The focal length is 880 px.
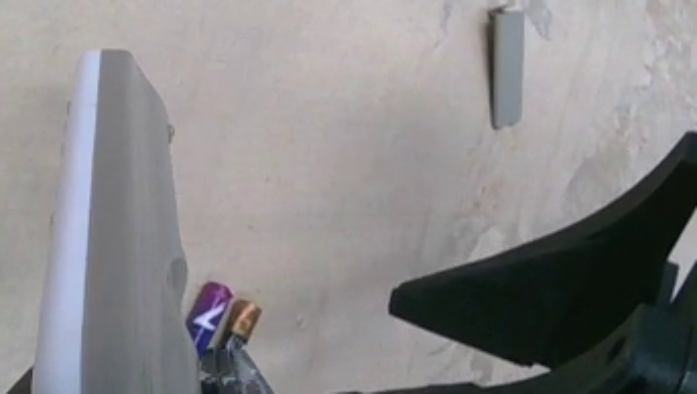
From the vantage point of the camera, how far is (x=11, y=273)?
255 millimetres

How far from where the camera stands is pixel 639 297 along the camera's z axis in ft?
0.997

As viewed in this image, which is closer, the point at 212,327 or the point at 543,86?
the point at 212,327

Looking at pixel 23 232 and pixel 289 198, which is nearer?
pixel 23 232

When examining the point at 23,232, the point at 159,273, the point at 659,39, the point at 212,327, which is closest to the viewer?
the point at 159,273

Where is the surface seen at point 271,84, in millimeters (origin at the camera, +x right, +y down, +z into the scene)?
(-31, -43, 337)

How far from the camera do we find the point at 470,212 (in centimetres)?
44.2

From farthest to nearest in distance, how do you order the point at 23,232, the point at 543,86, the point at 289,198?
the point at 543,86 → the point at 289,198 → the point at 23,232

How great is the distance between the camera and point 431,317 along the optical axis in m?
0.340

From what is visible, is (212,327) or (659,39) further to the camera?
(659,39)

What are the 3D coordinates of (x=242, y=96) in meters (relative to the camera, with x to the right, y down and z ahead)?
(-0.041, -0.037, 0.326)

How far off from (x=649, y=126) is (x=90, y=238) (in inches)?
20.43

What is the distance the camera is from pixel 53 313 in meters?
0.113

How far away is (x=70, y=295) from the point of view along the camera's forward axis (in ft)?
0.378

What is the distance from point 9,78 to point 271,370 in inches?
6.10

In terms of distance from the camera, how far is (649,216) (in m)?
0.289

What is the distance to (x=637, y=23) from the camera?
22.57 inches

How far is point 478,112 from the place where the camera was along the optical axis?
1.462 feet

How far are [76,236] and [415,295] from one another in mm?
222

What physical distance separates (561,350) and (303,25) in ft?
0.510

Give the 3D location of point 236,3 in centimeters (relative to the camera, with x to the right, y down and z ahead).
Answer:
(-4.2, -7.2, 32.2)

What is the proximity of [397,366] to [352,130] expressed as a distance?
0.110m

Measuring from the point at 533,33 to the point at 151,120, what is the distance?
0.343 m
